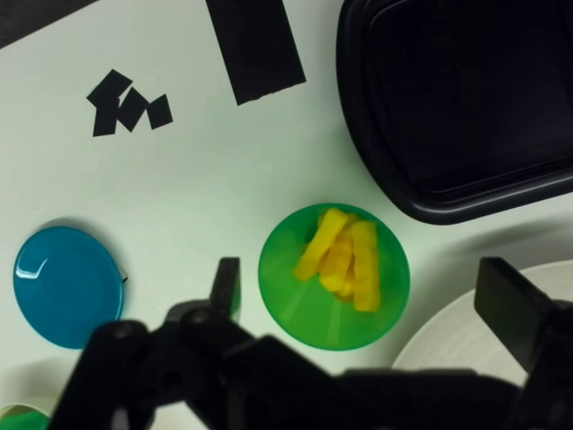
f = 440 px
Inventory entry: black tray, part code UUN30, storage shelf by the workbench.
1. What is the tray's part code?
UUN30
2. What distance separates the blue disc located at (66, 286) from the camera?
338 mm
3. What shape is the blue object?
Round
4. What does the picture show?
A black gripper is over a white surface with a green bowl of yellow pieces, a blue disc, a black tray and part of a whitish round plate.
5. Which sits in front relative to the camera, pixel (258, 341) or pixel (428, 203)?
Pixel (258, 341)
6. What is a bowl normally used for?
Holding food
